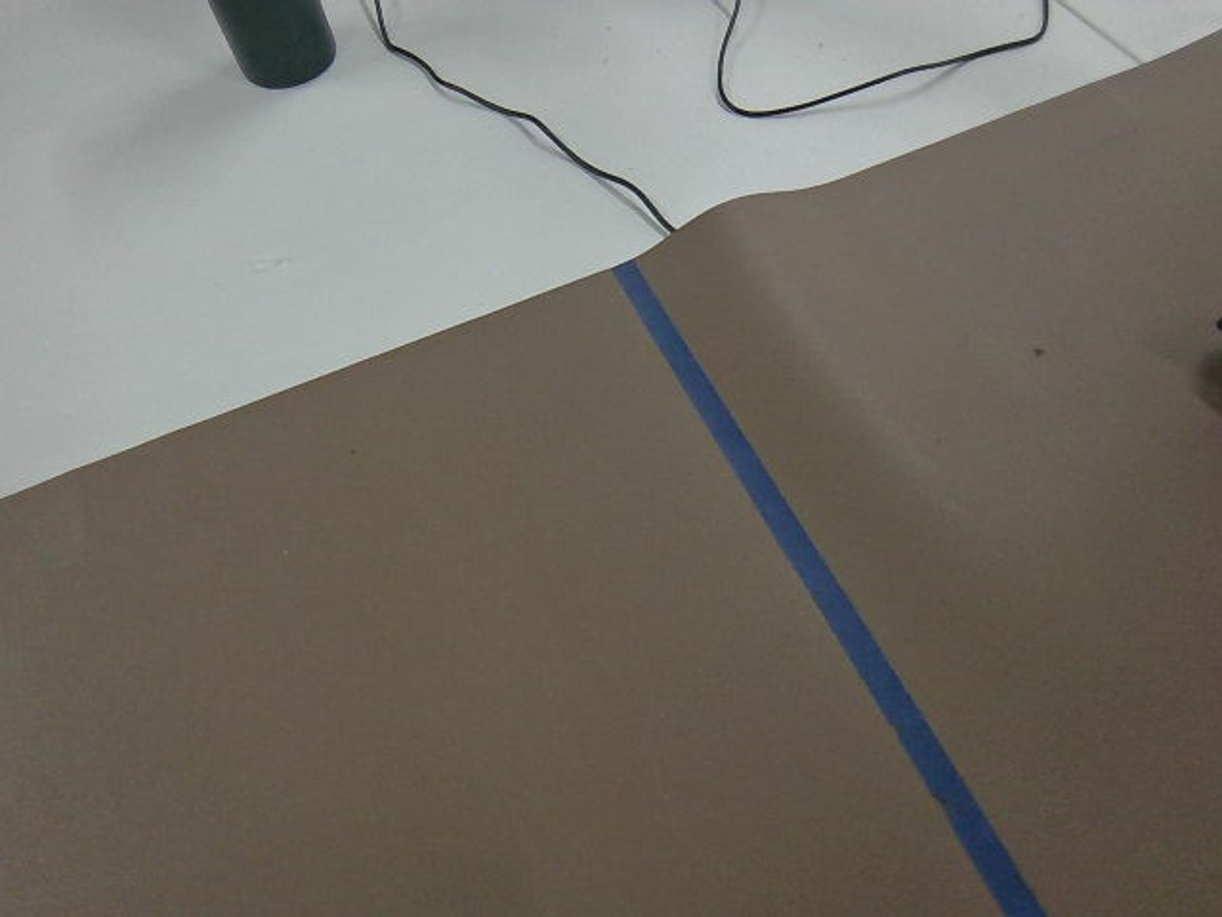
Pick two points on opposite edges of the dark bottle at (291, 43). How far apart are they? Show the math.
True span ≈ 6.9 cm
Edge pixels: (230, 43), (333, 43)
Span in the image = 333 − 230 = 103 px
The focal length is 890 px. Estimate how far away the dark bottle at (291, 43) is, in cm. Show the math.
Distance from the camera = focal length × true span ÷ span in the image = 890 × 6.9 ÷ 103 = 59.6 cm
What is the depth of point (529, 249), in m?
0.528
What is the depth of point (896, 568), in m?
0.292
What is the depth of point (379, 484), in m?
0.327
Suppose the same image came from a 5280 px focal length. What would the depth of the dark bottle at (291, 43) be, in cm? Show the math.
Distance from the camera = focal length × true span ÷ span in the image = 5280 × 6.9 ÷ 103 = 353.7 cm
